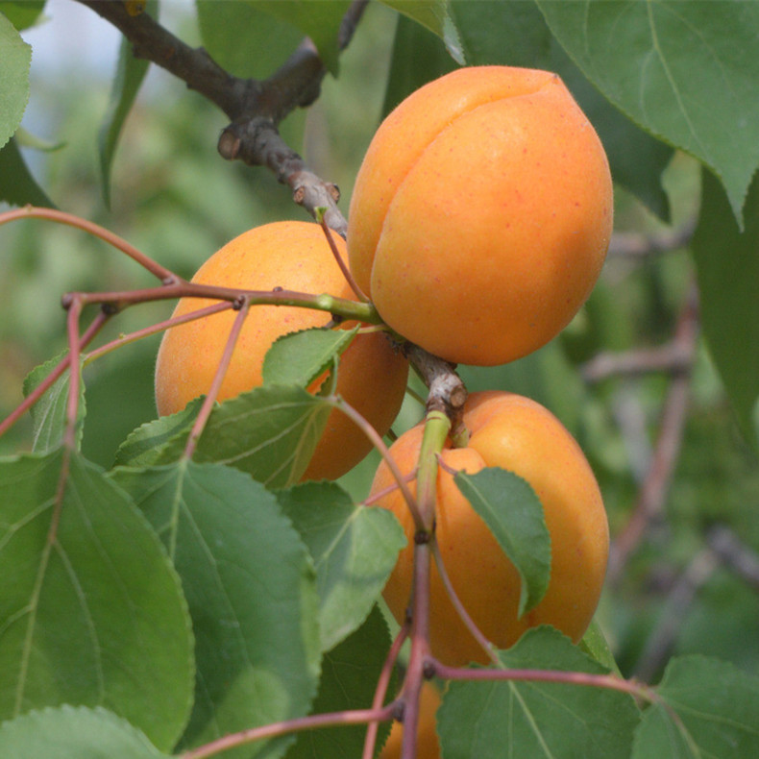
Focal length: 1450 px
the fruit cluster depth value - 23.4 cm
camera depth of the small twig at pixel [217, 380] - 21.8 cm
depth at the apricot at pixel [480, 213] - 23.0 cm
depth to the green leaf at pixel [248, 435] - 21.9 cm
true distance the apricot at pixel [480, 213] to the fruit cluster at pixel [458, 297] - 1.4 cm
estimated 3D distance, the small twig at pixel [217, 380] to the green leaf at pixel [248, 435] - 0.9 cm
